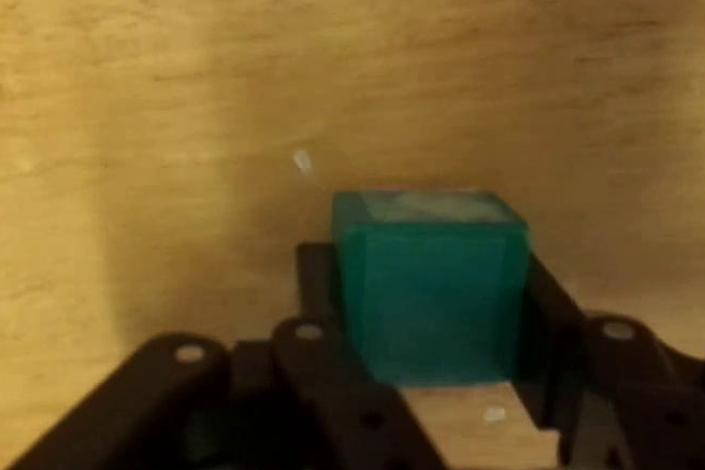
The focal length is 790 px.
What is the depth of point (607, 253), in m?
0.171
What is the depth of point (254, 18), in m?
0.159
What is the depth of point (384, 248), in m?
0.141
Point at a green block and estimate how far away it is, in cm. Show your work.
Location: (435, 303)
Edges: (340, 289), (526, 289)
Span in the image = 526 - 340 = 186 px
True span ≈ 3.4 cm
Distance from the camera = focal length · true span / span in the image = 790 · 3.4 / 186 = 14.4 cm
